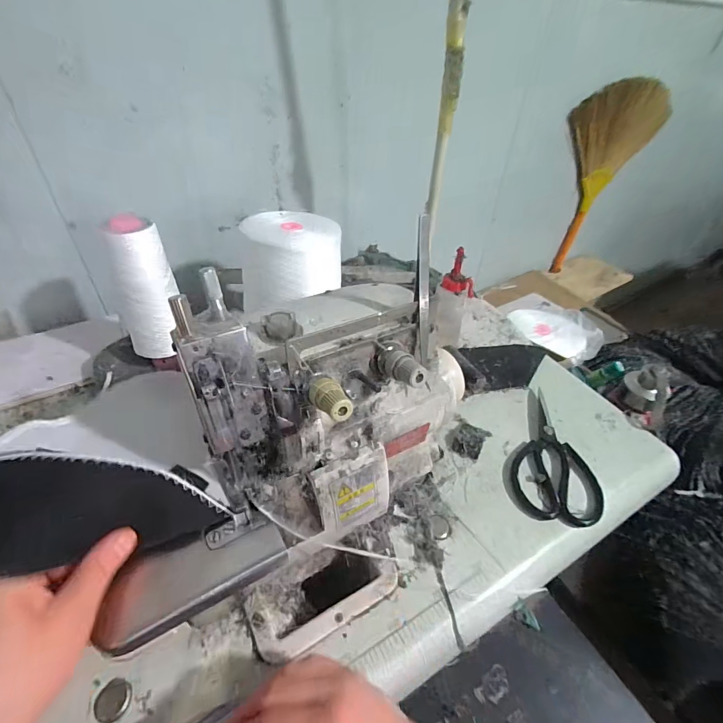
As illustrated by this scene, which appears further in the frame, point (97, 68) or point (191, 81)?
point (191, 81)

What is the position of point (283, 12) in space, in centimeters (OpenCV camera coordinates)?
(-10.8, -48.2, 55.7)

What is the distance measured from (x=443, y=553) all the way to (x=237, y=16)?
2.299ft

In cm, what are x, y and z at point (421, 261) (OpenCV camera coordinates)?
(4.7, -7.7, 31.3)

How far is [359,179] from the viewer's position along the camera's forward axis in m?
0.767

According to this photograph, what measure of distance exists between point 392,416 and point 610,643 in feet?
1.807

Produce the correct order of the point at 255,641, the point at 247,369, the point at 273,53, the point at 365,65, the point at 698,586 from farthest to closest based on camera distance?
the point at 365,65, the point at 273,53, the point at 698,586, the point at 255,641, the point at 247,369

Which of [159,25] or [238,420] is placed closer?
[238,420]

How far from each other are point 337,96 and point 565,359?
0.579 metres

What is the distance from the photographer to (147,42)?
0.504 meters

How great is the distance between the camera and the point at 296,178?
2.324 ft

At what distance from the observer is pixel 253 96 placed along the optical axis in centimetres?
59.2

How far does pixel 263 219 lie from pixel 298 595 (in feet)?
1.474

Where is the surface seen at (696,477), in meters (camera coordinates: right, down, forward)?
(0.543, 0.188, 0.653)

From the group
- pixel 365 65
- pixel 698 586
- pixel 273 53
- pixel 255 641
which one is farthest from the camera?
pixel 365 65

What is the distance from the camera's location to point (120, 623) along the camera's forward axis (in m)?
0.269

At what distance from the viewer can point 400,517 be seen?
0.423m

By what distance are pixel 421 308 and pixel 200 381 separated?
0.174 meters

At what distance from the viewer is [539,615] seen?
1.307 ft

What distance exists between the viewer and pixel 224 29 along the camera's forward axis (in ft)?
1.740

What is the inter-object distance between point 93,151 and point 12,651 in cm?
57.8

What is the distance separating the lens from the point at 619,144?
1051 millimetres

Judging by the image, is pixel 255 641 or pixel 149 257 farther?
pixel 149 257
